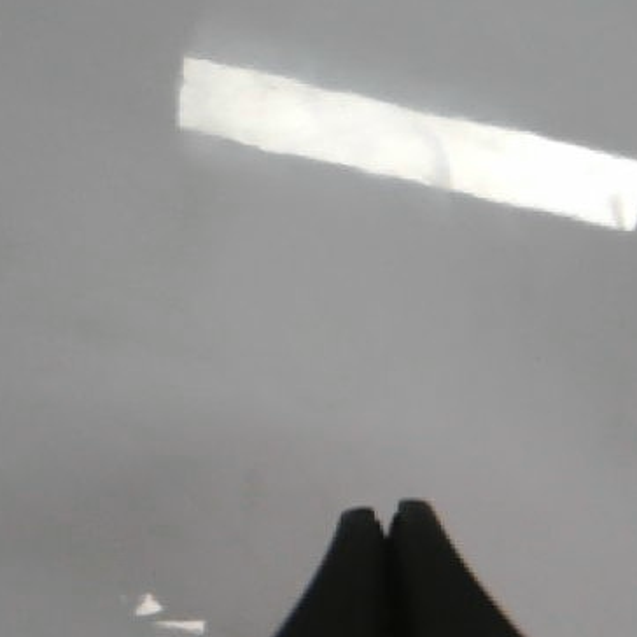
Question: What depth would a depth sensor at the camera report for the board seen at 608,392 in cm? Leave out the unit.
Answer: 20.1

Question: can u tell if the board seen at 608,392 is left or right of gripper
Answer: right

